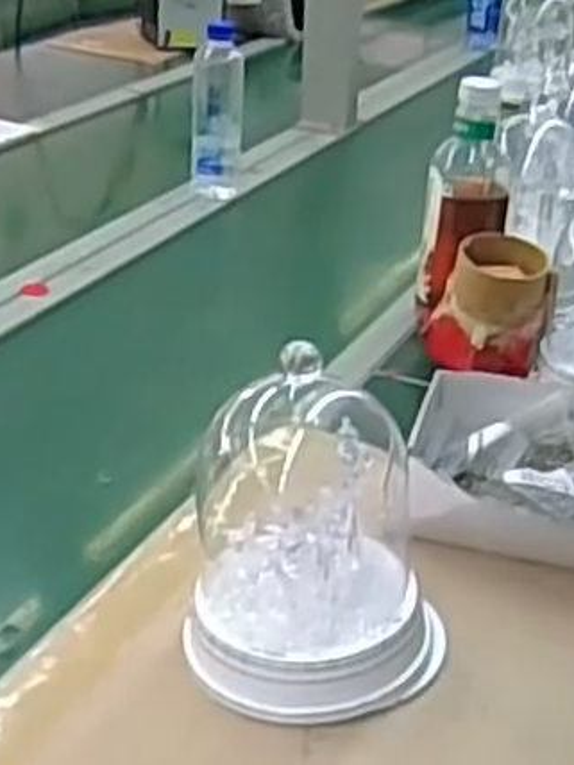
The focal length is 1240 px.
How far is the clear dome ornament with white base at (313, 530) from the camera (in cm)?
75.2
